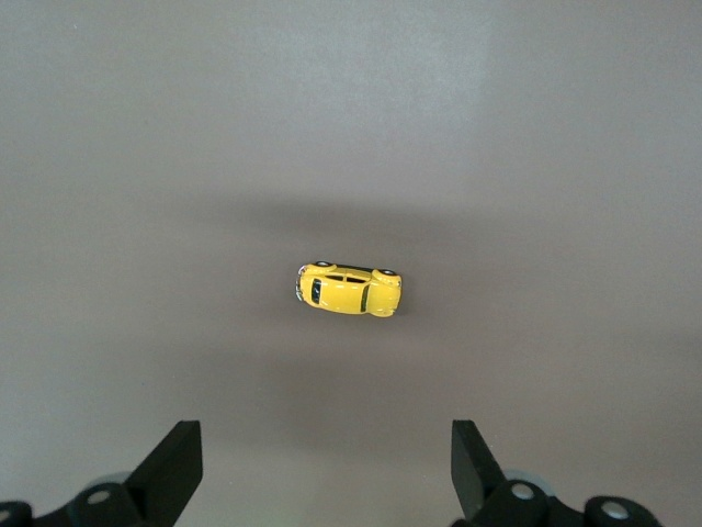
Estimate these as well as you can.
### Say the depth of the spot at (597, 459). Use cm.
Somewhere near 51.2 cm.

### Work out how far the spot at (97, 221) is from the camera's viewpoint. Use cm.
I'd estimate 44.7 cm.

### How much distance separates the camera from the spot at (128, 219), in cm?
I'd estimate 44.5 cm.

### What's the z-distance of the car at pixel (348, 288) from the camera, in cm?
That's 42.1 cm.

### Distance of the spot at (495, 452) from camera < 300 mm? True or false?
False.

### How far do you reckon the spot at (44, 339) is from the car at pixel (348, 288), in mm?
Estimated: 370 mm.

